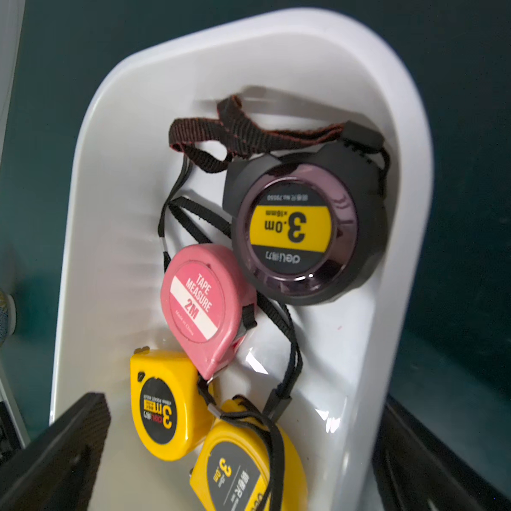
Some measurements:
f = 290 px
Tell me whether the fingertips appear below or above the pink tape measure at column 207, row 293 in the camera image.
below
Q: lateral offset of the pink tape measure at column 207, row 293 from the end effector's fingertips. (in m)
left by 0.014
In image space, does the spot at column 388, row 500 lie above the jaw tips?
no
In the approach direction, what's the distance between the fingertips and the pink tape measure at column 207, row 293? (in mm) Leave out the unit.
62
